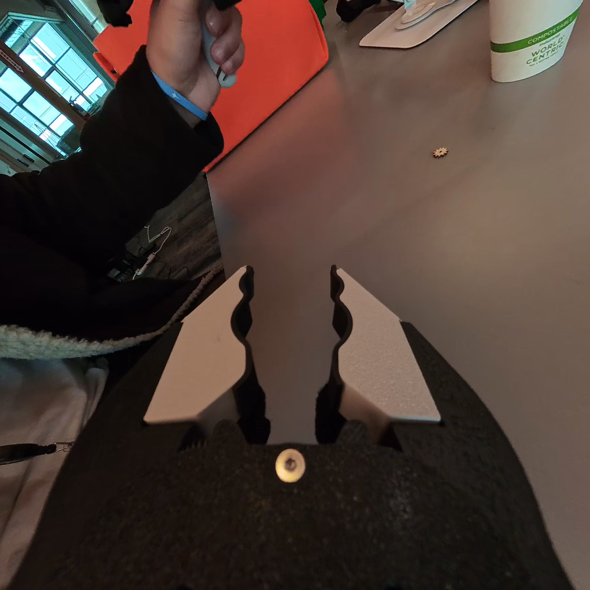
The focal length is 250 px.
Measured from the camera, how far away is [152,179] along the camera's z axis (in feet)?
1.089

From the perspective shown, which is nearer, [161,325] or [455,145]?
[455,145]

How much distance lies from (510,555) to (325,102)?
636 mm

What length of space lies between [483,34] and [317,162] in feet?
0.947

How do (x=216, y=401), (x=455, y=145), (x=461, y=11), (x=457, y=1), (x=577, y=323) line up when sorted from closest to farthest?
1. (x=216, y=401)
2. (x=577, y=323)
3. (x=455, y=145)
4. (x=461, y=11)
5. (x=457, y=1)

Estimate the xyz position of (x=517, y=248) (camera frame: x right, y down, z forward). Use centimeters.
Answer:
(17.3, -3.6, 19.3)

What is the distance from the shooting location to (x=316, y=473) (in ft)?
0.159

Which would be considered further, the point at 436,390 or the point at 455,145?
the point at 455,145

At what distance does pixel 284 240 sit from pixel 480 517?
12.74 inches

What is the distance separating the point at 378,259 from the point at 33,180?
456 mm

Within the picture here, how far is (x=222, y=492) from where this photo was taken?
0.151ft

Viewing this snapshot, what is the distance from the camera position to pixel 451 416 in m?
0.062

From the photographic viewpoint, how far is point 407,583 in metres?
0.037

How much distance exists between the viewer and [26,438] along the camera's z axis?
0.248m

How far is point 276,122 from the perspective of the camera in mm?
583

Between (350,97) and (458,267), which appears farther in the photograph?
(350,97)

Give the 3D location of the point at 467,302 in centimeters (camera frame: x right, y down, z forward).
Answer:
(13.3, 0.6, 19.0)

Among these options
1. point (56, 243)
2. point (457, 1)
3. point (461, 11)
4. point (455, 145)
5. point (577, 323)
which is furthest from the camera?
point (457, 1)

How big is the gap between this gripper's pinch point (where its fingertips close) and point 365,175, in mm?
246

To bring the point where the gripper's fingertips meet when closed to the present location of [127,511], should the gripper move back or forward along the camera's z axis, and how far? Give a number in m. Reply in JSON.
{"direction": "back", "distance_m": 0.109}

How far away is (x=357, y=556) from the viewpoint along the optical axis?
1.53 inches

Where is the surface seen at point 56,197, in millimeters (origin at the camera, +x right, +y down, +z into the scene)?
(-319, -130, 331)

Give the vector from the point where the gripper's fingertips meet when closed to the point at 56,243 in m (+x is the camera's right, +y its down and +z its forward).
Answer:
(-0.337, -0.058, 0.198)

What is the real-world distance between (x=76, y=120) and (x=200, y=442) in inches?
236.25

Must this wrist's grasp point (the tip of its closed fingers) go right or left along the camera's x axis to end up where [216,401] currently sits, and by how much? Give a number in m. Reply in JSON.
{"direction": "left", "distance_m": 0.020}

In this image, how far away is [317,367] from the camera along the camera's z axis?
0.224 meters

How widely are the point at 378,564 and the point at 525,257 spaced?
0.753 ft
